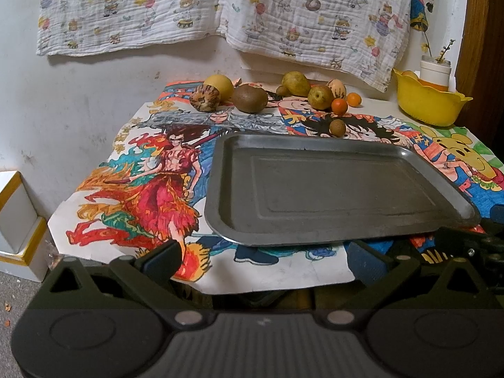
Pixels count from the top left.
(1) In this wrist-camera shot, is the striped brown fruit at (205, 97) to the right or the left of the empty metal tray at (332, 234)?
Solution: left
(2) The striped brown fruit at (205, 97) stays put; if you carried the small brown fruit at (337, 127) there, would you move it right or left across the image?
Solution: left
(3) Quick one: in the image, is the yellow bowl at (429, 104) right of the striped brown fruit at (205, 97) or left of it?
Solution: right
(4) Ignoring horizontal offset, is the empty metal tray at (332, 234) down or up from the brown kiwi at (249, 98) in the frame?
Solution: down
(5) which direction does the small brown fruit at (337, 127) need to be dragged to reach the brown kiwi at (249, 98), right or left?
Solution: left
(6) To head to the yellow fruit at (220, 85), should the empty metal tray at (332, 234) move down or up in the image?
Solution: up
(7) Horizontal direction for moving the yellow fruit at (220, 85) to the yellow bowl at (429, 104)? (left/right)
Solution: right
